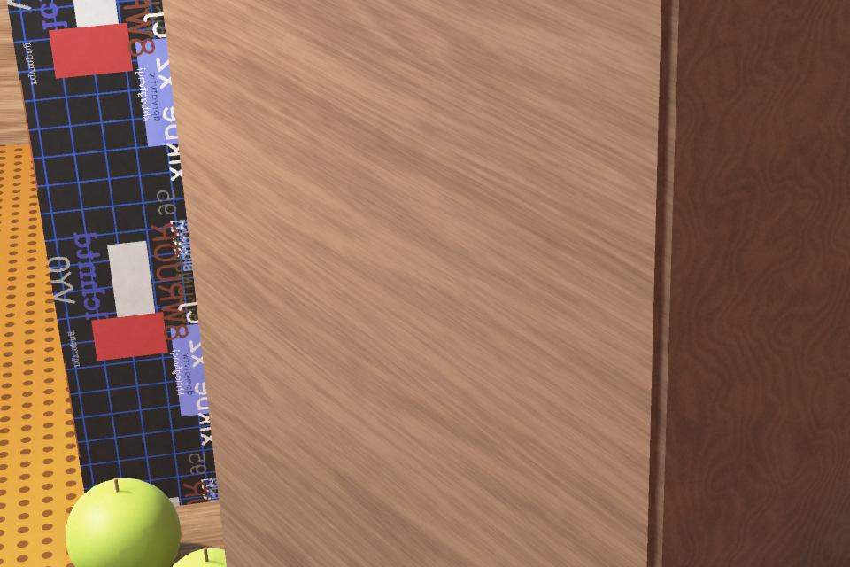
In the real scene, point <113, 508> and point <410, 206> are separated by forty-nine centimetres, point to point.
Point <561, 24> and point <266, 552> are forty-nine centimetres apart.
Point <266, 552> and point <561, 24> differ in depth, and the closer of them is point <561, 24>.
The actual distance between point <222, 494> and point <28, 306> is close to two hundred six centimetres.
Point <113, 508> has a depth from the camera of one hundred twenty centimetres.
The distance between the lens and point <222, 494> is one hundred eight centimetres.
